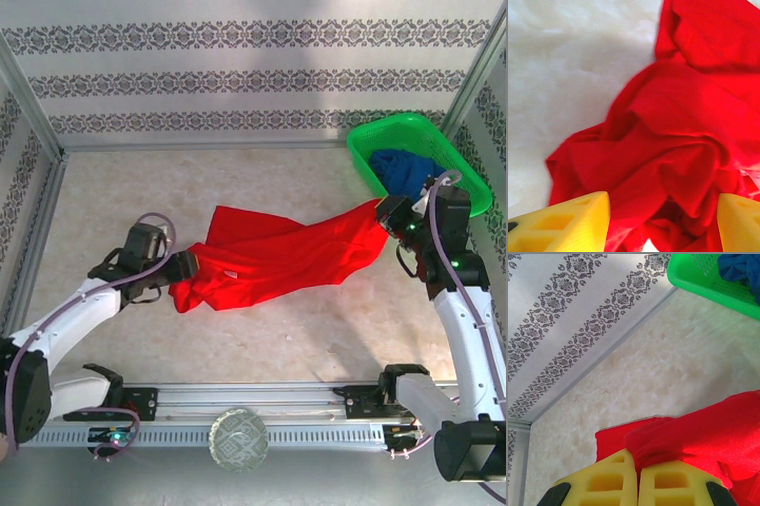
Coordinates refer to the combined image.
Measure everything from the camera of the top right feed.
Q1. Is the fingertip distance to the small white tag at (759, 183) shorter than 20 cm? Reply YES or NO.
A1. YES

